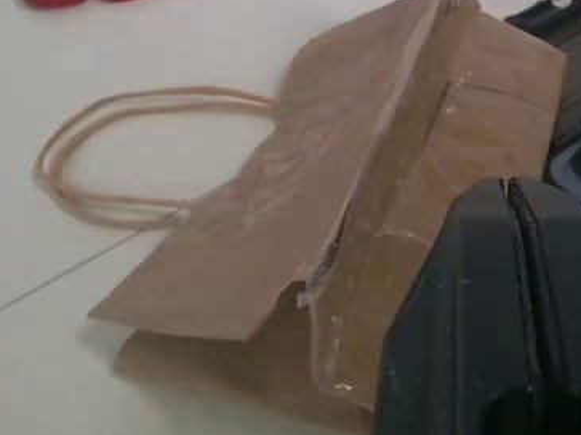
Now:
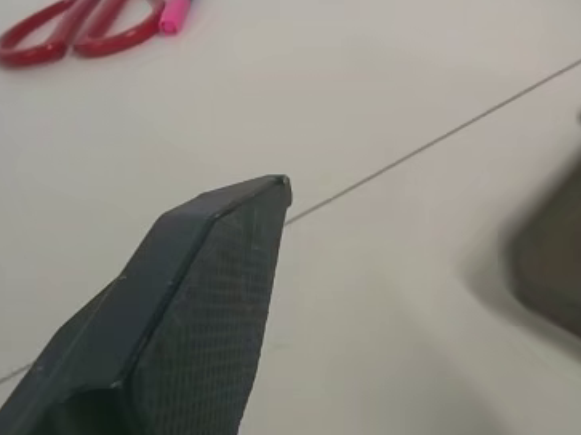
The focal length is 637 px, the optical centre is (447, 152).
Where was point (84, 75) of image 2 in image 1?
[109, 18]
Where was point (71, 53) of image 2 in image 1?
out of view
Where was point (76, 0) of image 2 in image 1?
out of view
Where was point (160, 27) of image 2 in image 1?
out of view
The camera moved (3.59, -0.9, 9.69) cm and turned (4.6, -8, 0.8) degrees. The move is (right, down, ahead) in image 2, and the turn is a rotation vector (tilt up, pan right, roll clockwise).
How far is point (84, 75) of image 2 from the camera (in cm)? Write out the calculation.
Same point in image 1: (109, 18)
Lens distortion: too large to triangulate
Estimated depth ≈ 33.1 cm
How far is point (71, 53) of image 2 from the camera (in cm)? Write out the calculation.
Same point in image 1: out of view, so can't triangulate
Estimated depth ≈ 35.5 cm
